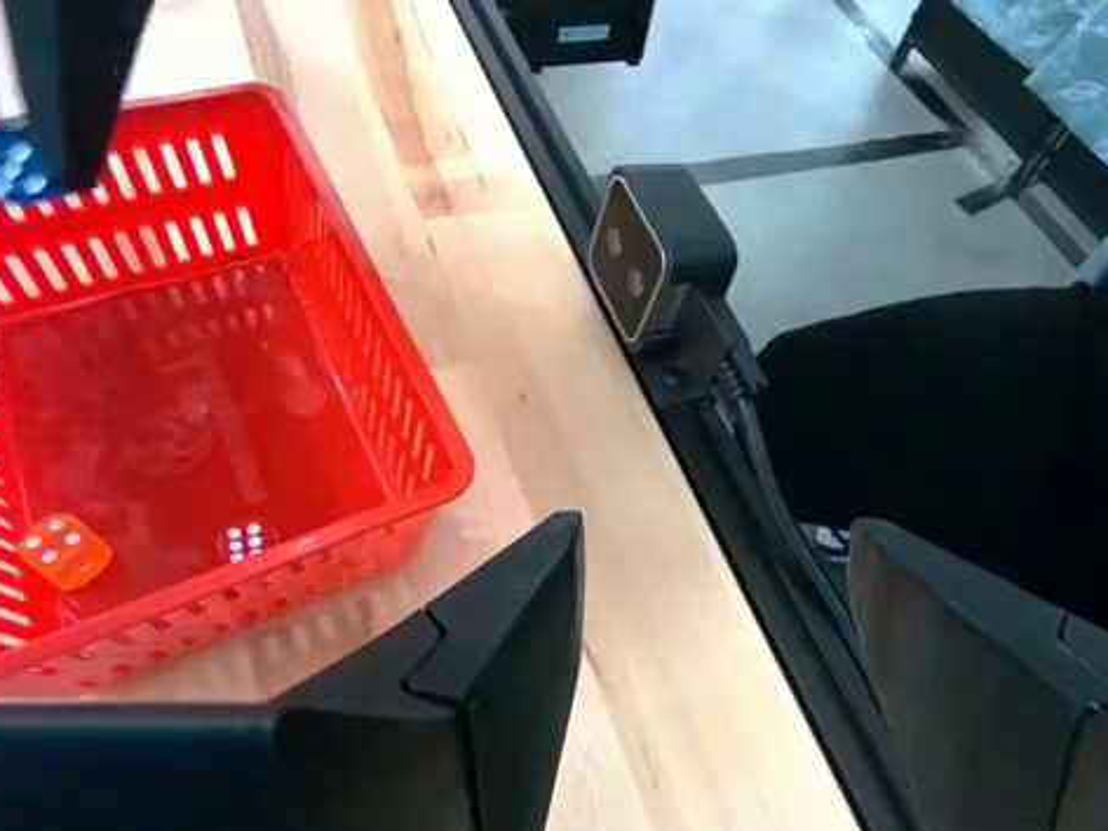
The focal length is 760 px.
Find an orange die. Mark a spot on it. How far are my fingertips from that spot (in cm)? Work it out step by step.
Where the fingertips would meet: at (718, 561), depth: about 11.0 cm
Orange die: at (62, 548), depth: about 18.7 cm
Forward = object depth - fingertip depth = 18.7 - 11.0 = 7.7 cm
Right of the fingertips: about -15.6 cm
Down from the fingertips: about 1.1 cm
Total distance = sqrt(forward^2 + right^2 + down^2) = sqrt(7.7^2 + (-15.6)^2 + 1.1^2) = 17.4 cm
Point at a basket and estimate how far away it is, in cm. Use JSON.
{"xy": [165, 383], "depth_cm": 23.0}
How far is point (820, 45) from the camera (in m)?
2.11
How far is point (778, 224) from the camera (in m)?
1.65
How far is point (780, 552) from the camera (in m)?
0.24
